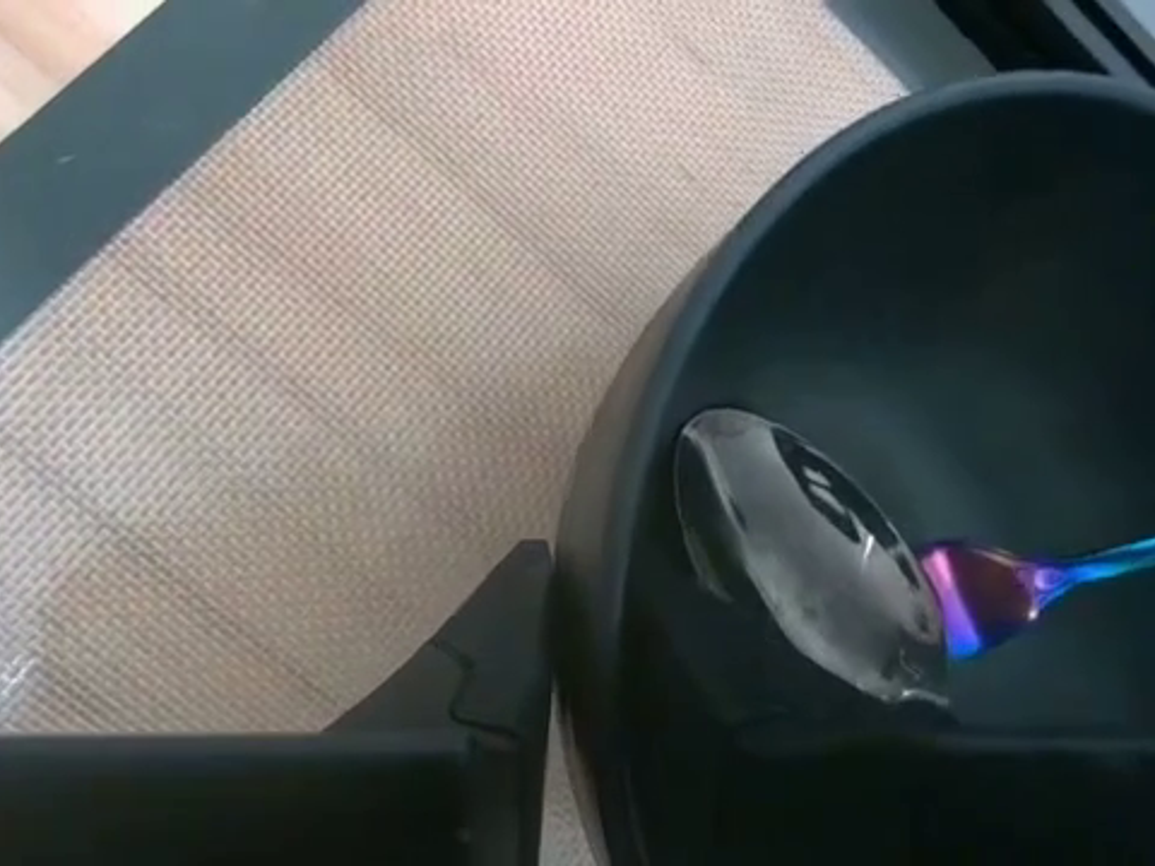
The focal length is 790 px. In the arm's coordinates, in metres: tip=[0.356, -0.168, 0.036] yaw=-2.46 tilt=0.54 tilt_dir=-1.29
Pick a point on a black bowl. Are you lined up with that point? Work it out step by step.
Black bowl: pixel (982, 304)
Where the gripper would land: (506, 562)
Gap right in the image ≈ 0.078 m
Gap up in the image ≈ 0.046 m
Image right, in the arm's axes = (cos(yaw), sin(yaw)) = (cos(-2.46), sin(-2.46)) = (-0.777, -0.630)
Image up, in the arm's axes = (-sin(yaw), cos(yaw)) = (0.630, -0.777)
Move = gap right × image right + gap up × image up = 0.078 × (-0.777, -0.630) + 0.046 × (0.630, -0.777) = (-0.032, -0.085) m
Goal = tip + move = (0.356, -0.168) + (-0.032, -0.085) = (0.324, -0.253) m
Length of the move = √((-0.032)² + (-0.085)²) = 0.091 m
Lined up (within 0.02 m)? 0.091 ≥ 0.02, so no
